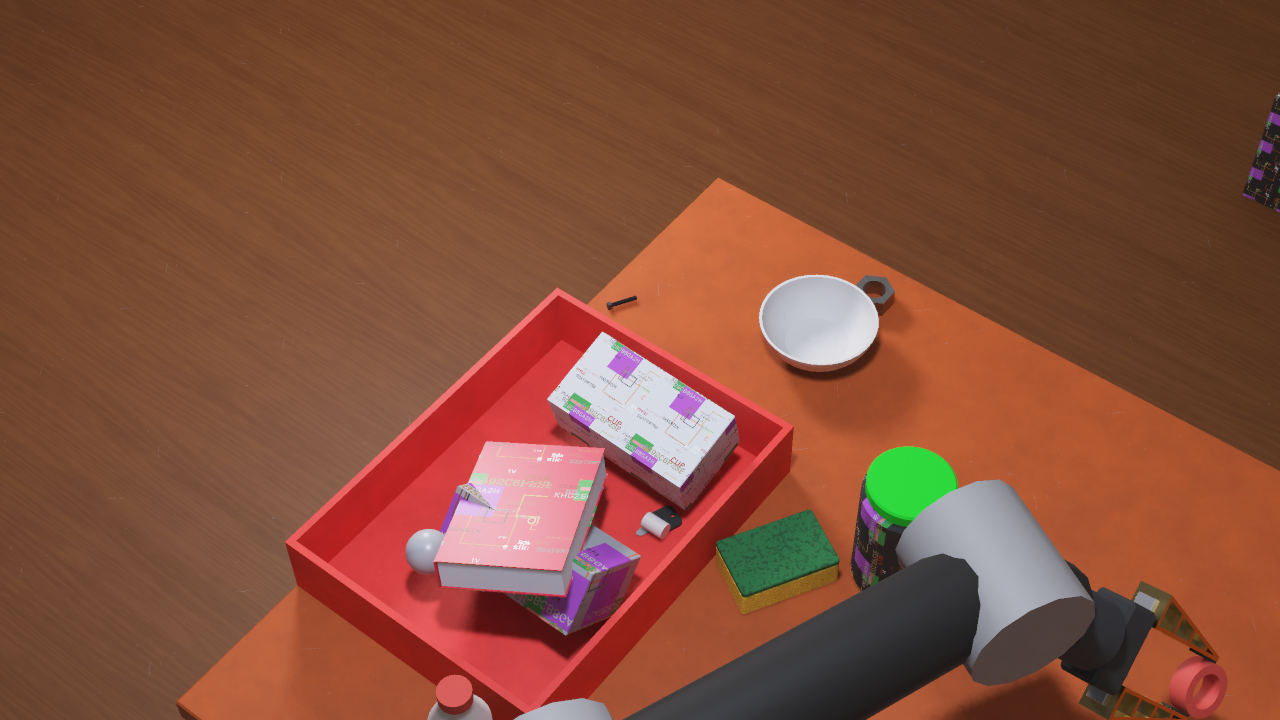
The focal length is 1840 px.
I'm wondering how far the sponge seen at <776, 561> is from the cap seen at <655, 525>. Reply in plain English. That's roughly 0.13 meters.
How much further from the camera does the surface at <61, 433> appear to be than the sponge seen at <776, 561>? Reply in plain English. Roughly 0.94 meters farther from the camera.
Identify the one closer to the camera: the surface at <326, 481> or the book seen at <523, 520>. Reply in plain English. The book seen at <523, 520> is nearer the lens.
Does the ball seen at <423, 550> fall at a range of less than 3.4 meters from the camera? Reply YES or NO. YES
Which would the camera see as farther away: the surface at <365, 135> or the cap seen at <655, 525>? Reply in plain English. The surface at <365, 135> is deeper.
Could you estimate how far the surface at <543, 507> is from the camera? Reply in plain English. Roughly 1.69 meters.
